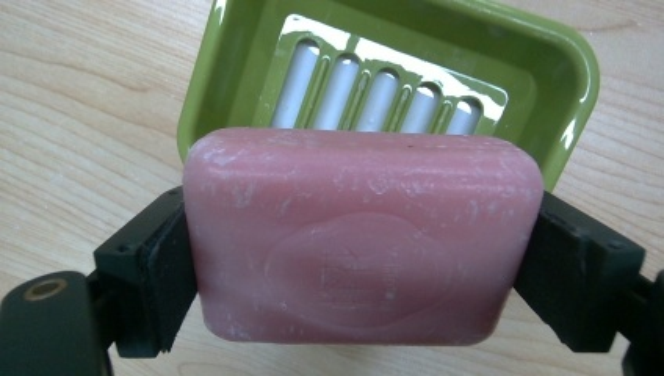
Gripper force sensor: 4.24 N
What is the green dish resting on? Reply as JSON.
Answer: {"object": "green dish", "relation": "on", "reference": "light wood-grain surface"}
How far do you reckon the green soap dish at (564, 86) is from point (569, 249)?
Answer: 6.6cm
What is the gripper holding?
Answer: a pink bar of soap
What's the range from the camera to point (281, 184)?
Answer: 6.5cm
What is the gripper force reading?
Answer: The gripper force reading is 4.24 N.
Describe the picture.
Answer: A black gripper holds a pink bar of soap in front of a green soap dish on a light wood-grain surface.
